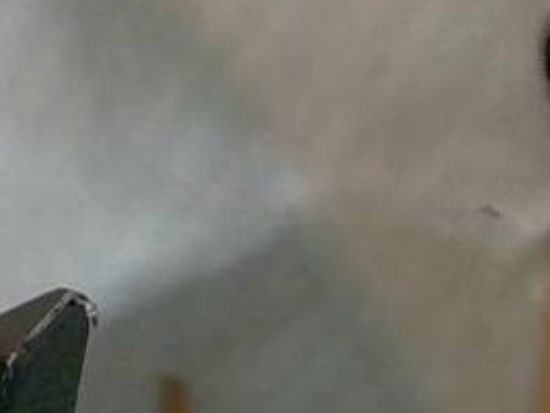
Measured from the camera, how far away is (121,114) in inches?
24.62

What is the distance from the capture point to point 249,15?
0.57 m

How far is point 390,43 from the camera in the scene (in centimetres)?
56.1

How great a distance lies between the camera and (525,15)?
53.5 cm

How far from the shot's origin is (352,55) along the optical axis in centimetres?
57.0

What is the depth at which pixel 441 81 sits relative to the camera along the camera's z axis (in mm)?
564

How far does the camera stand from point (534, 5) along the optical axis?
0.53 metres

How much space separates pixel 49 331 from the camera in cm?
9.5
